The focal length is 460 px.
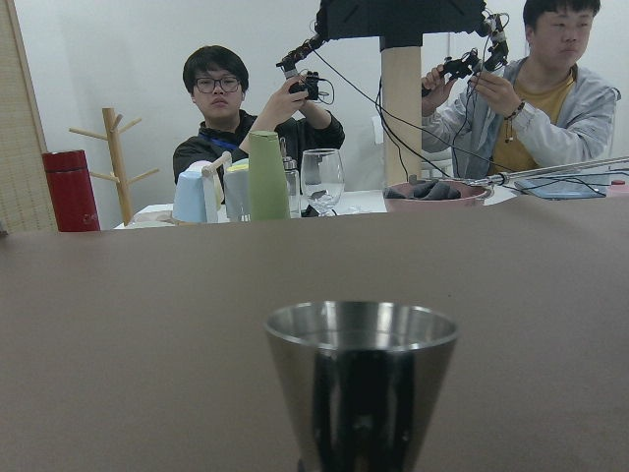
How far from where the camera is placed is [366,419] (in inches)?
6.47

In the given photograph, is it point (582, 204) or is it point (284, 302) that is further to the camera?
point (582, 204)

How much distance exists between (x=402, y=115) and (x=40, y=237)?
929mm

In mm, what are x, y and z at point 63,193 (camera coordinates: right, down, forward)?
(-402, -73, 728)

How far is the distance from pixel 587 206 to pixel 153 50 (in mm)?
2292

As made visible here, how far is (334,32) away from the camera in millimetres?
1196

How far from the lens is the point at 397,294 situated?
428 mm

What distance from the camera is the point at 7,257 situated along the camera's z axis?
60.8 centimetres

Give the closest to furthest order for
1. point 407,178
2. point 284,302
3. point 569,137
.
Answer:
point 284,302
point 407,178
point 569,137

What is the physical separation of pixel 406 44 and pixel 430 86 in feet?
0.915

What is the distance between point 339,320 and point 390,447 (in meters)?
0.093

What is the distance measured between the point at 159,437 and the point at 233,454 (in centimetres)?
4.8

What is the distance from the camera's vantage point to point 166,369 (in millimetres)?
330

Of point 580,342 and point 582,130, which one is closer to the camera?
point 580,342

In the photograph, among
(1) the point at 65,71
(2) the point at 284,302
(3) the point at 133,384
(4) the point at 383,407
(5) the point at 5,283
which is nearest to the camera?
(4) the point at 383,407

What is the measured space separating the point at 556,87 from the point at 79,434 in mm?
1638

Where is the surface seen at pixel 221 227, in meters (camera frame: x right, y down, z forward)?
(-0.141, -0.017, 0.689)

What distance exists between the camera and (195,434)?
26.3 cm

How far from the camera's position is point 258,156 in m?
0.747

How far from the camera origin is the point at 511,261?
0.490 meters

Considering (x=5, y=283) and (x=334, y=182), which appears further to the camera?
(x=334, y=182)

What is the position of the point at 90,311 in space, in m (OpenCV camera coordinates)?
(-0.212, 0.069, 0.432)

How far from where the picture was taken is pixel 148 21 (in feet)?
7.619
